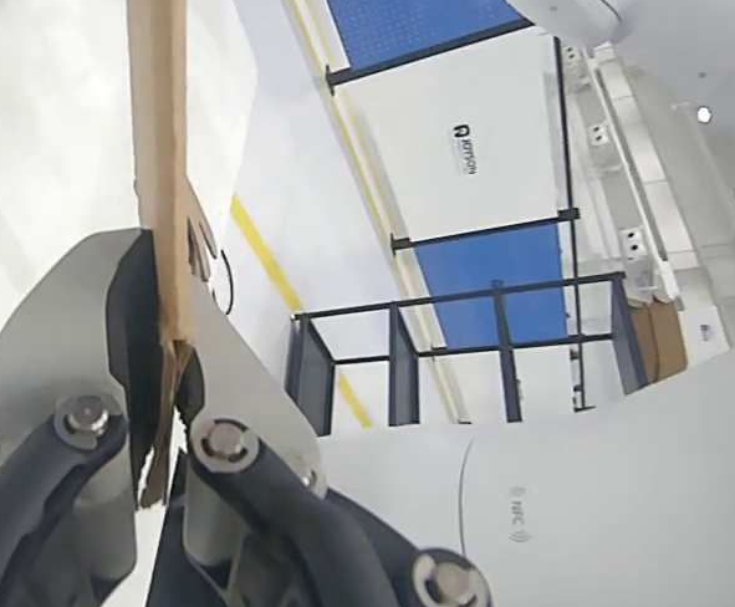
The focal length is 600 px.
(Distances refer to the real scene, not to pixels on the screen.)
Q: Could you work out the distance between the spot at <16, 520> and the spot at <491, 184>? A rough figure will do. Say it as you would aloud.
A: three hundred ninety-eight centimetres
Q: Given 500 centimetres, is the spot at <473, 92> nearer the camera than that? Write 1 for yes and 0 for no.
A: 1
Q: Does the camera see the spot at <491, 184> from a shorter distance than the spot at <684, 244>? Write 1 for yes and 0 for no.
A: 1
